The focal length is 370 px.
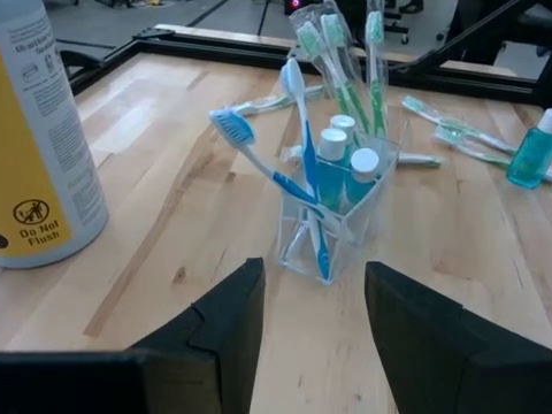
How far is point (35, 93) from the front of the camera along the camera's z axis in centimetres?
24.3

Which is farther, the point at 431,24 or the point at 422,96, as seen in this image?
the point at 431,24

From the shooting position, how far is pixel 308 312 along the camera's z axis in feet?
0.96

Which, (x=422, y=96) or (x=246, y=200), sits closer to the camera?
(x=246, y=200)

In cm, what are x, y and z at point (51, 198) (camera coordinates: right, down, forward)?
(-17.1, -0.7, 28.4)

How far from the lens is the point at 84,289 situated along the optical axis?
0.30 meters

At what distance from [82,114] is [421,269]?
472 millimetres

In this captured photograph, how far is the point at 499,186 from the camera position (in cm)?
43.4

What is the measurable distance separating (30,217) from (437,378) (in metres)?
0.30

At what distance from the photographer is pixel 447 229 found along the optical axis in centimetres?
37.3

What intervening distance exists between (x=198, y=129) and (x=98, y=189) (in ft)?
0.64

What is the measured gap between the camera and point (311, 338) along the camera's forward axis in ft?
0.91

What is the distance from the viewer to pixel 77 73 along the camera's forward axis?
22.57 inches

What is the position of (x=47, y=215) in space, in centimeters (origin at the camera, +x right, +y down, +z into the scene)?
(-17.6, 0.7, 28.8)

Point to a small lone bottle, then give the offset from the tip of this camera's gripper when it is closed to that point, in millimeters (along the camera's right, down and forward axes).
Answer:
(534, 150), offset (280, -85, 305)

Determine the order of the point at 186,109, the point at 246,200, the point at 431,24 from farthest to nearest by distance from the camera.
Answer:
the point at 431,24 → the point at 186,109 → the point at 246,200

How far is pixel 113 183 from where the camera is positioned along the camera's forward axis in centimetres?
40.2

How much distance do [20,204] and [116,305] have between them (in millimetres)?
102
